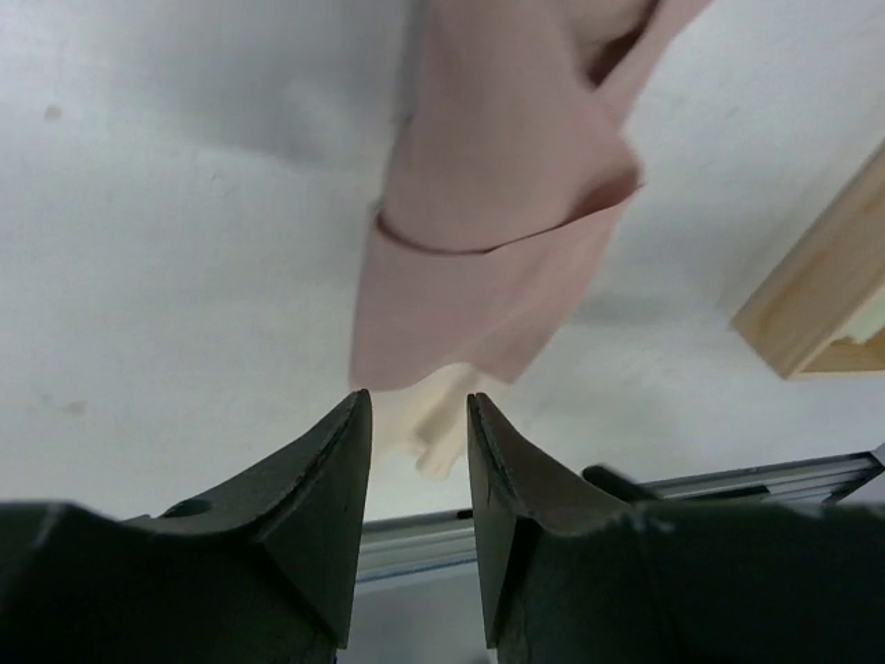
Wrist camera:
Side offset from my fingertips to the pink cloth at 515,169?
3.2 cm right
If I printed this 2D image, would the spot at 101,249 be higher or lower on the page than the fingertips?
higher
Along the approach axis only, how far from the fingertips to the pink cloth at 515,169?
9.3 cm
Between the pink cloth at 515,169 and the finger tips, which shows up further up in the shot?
the pink cloth at 515,169
